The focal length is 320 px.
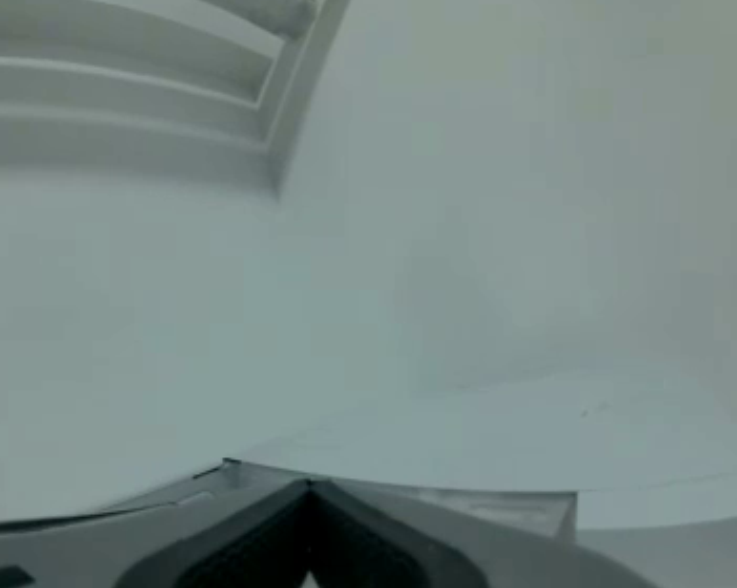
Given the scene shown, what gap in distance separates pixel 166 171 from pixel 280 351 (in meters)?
0.507

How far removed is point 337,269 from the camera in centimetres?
71.4

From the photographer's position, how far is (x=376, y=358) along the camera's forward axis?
0.648 m

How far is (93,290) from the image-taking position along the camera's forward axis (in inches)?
17.24

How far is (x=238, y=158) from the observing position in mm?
802

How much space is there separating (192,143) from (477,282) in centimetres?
74.6

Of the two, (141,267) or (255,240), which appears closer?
(141,267)

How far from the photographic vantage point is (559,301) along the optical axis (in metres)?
0.437

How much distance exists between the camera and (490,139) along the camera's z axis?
0.492 m

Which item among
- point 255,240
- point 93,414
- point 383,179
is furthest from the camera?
point 255,240

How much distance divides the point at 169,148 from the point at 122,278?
36.8 cm

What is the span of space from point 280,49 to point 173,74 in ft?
1.095

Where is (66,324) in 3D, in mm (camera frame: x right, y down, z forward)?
(-502, 42, 385)

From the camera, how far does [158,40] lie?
63.1 centimetres

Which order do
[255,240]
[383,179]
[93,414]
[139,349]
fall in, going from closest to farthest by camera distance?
[93,414]
[139,349]
[383,179]
[255,240]

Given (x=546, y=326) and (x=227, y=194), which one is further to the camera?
(x=227, y=194)

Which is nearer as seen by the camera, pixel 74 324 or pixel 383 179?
pixel 74 324

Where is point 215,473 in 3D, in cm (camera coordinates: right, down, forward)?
(-16.5, 19.9, 29.1)

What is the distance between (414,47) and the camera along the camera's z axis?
0.565 metres

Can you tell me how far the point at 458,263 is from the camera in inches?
21.13

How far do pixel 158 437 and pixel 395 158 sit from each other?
0.689m

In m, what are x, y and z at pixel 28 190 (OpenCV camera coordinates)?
(-0.617, -0.216, 0.379)

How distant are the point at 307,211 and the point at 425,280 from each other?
0.367 meters
